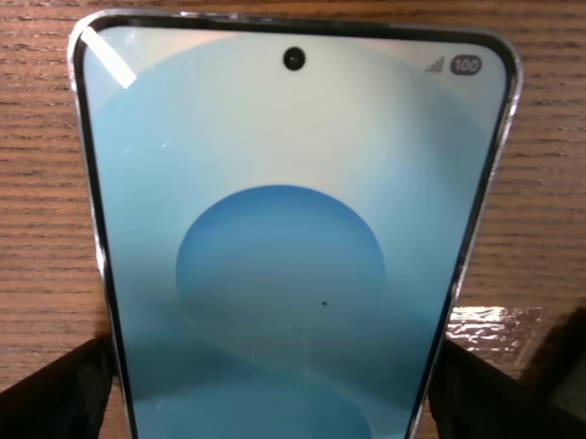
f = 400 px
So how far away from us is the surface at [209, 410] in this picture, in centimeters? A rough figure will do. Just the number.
9
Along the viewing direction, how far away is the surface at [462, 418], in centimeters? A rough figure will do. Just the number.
8
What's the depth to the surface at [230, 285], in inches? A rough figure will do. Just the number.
3
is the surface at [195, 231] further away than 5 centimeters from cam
Yes.
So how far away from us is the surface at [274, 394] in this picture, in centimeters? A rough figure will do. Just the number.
9
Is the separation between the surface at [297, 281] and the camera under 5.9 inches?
Yes.
